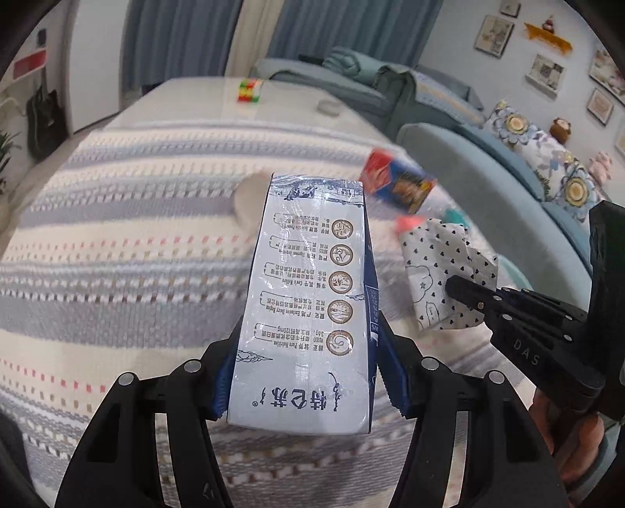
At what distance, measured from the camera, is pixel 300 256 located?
11.0 centimetres

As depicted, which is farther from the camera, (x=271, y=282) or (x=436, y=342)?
(x=436, y=342)

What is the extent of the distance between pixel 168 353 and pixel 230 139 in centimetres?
32.3

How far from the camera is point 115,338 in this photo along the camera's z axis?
11.6 centimetres

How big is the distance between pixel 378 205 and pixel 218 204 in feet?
0.639

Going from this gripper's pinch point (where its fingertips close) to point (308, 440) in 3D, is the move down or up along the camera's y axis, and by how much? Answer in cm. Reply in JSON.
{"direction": "down", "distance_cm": 7.4}

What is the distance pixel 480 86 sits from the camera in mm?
1217

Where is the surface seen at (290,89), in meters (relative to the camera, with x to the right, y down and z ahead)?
(-0.085, -0.644, 0.748)

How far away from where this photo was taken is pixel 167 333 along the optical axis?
0.133 m

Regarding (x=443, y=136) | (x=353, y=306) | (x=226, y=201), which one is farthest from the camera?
(x=443, y=136)

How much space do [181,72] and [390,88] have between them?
5.759 feet

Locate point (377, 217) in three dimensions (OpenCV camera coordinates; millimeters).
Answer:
(78, -51, 281)

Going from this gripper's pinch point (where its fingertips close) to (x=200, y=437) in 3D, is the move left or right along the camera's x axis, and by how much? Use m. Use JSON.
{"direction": "left", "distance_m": 0.029}

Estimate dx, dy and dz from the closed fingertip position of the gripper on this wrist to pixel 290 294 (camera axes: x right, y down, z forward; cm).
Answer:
(-0.9, -2.0, -2.9)

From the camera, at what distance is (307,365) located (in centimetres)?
8.6

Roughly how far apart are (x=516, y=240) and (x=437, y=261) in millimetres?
762

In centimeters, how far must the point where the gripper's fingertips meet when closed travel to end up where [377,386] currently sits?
7.4

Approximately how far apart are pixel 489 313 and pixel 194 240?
0.224m

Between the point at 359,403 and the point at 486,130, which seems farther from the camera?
the point at 486,130

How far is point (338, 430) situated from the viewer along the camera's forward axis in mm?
73

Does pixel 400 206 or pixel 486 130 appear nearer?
pixel 400 206

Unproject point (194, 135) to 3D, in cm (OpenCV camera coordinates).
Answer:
(-19.0, -19.9, 31.8)

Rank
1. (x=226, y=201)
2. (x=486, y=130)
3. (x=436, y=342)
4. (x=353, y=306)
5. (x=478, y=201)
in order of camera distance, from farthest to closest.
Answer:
(x=486, y=130), (x=478, y=201), (x=226, y=201), (x=436, y=342), (x=353, y=306)

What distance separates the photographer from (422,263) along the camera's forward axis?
184 mm

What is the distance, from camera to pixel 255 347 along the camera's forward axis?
0.290 feet

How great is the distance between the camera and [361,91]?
1042mm

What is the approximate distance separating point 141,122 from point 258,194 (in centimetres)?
38.6
